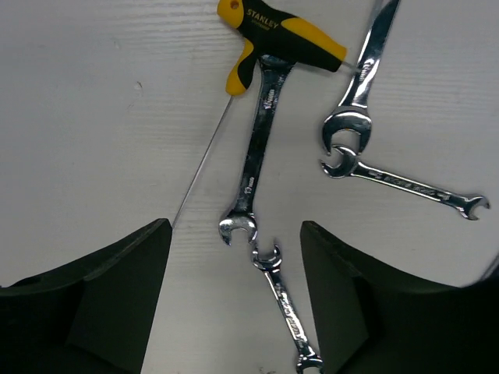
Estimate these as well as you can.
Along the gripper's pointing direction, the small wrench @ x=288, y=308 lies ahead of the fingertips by 0.5 cm.
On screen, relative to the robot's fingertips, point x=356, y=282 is lower.
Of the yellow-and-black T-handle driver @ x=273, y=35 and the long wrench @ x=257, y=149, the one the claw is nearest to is the long wrench.
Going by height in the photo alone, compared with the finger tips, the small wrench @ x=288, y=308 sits lower.
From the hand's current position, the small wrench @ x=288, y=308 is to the right.
